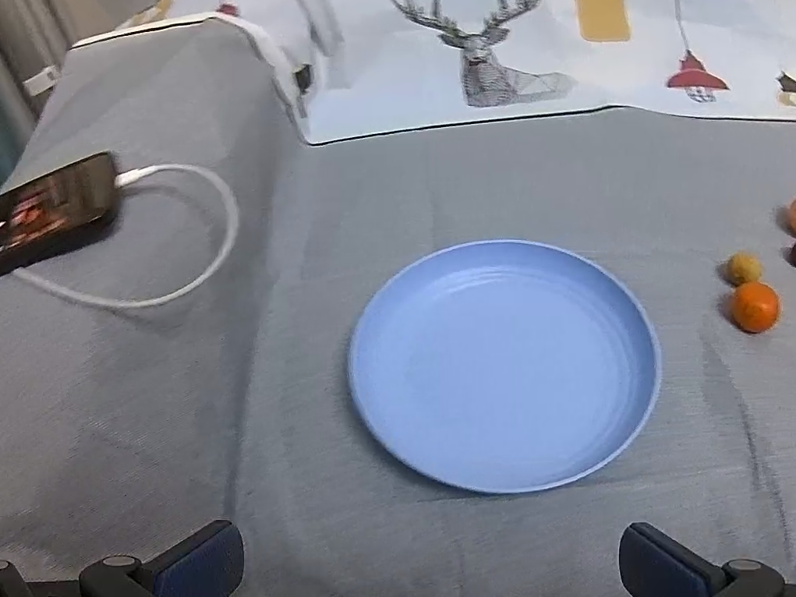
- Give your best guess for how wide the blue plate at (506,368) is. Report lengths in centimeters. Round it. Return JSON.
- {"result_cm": 20}
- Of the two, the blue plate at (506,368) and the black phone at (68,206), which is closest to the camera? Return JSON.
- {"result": "black phone"}
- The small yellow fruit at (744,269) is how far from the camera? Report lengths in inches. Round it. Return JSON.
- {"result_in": 16}
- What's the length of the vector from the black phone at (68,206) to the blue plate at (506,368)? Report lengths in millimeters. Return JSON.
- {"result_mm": 297}
